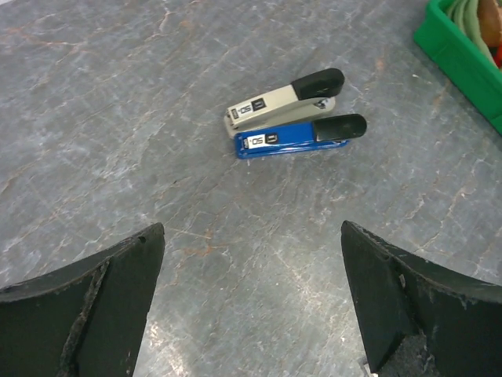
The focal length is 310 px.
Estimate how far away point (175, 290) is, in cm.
33.3
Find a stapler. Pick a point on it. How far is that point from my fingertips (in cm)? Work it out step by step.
Where the fingertips would meet: at (251, 230), depth: about 14.9 cm
Stapler: at (307, 98), depth: about 35.8 cm
Forward = object depth - fingertip depth = 35.8 - 14.9 = 20.9 cm
Right of the fingertips: about 6.3 cm
Down from the fingertips: about -12.5 cm
Straight-line distance = sqrt(forward^2 + right^2 + down^2) = sqrt(20.9^2 + 6.3^2 + (-12.5)^2) = 25.2 cm
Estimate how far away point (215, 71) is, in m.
0.407
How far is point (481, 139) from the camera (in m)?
0.444
